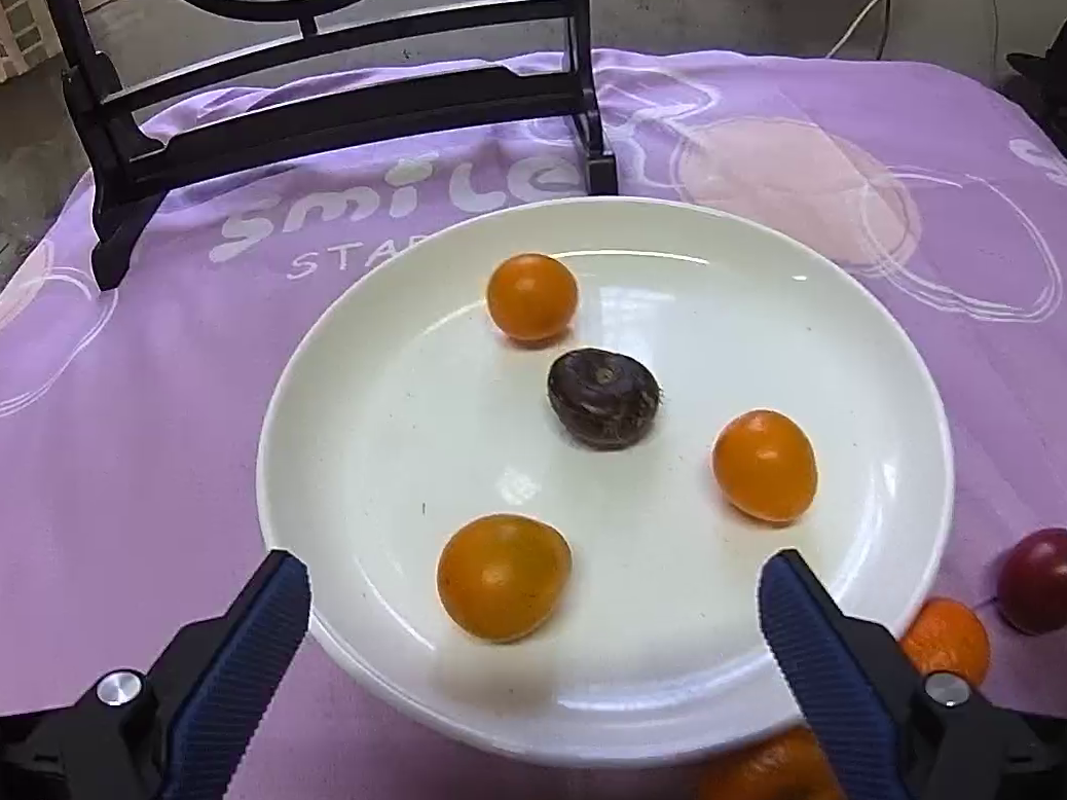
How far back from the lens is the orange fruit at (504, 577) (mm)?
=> 177
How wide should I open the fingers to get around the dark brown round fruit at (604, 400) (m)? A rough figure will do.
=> 0.04
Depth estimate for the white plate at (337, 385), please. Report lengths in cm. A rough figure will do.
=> 26
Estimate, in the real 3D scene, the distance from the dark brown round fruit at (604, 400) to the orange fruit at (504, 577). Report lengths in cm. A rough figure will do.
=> 8
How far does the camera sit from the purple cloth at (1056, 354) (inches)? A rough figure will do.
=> 10
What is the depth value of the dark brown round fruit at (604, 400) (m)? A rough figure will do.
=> 0.23
